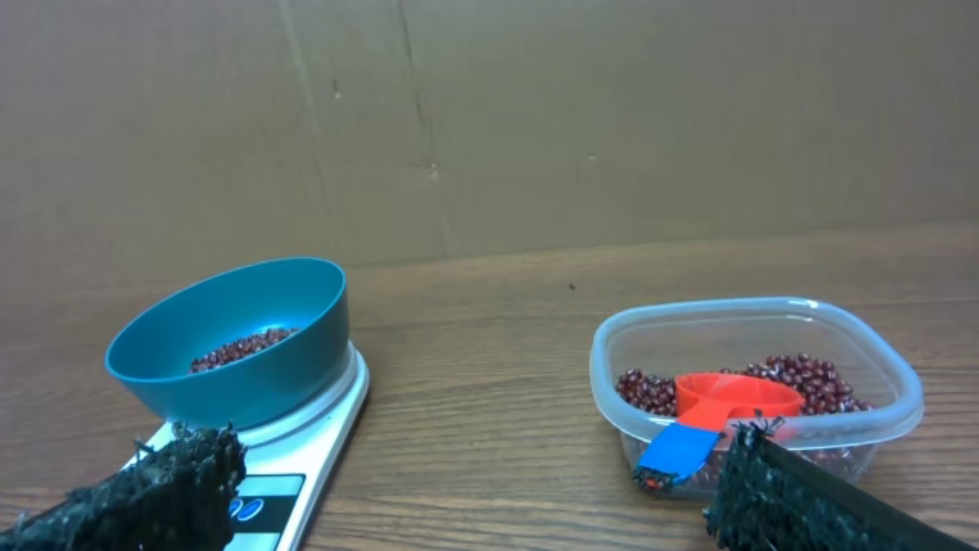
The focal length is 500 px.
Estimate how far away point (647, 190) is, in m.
0.58
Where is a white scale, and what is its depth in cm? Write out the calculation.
Location: (294, 444)
Opposite edges: (248, 429), (333, 467)
Apparent span = √((333 − 248)² + (467 − 429)²) = 93 px
True span ≈ 6.4 cm
Depth = focal length × true span ÷ apparent span = 500 × 6.4 ÷ 93 = 34.4 cm
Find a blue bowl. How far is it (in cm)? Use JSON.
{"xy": [286, 291], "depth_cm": 44.0}
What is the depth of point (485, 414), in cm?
37.5
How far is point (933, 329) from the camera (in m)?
0.38
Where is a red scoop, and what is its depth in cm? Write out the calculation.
Location: (745, 391)
Opposite edges: (678, 402), (803, 402)
Apparent span = 803 − 678 = 125 px
True span ≈ 6.4 cm
Depth = focal length × true span ÷ apparent span = 500 × 6.4 ÷ 125 = 25.6 cm
